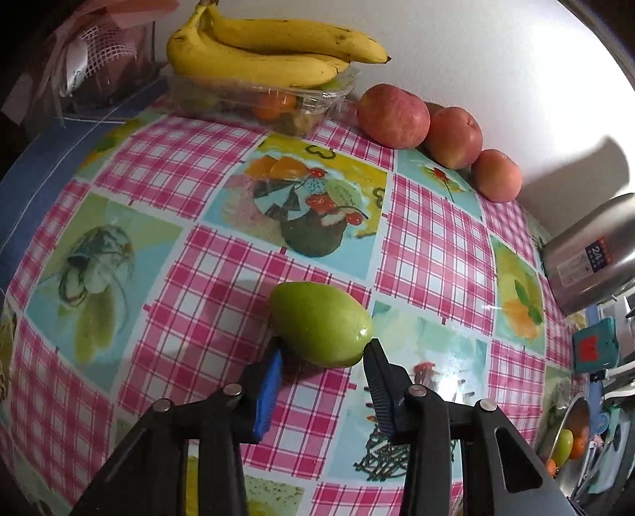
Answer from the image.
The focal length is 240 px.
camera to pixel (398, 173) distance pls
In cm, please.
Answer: 21.0
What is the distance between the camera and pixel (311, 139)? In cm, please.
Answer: 19.9
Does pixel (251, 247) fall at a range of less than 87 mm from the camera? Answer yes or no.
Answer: no
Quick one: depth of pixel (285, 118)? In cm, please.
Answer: 17.9
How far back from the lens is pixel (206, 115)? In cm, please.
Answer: 17.8
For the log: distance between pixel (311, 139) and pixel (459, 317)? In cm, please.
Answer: 20.0
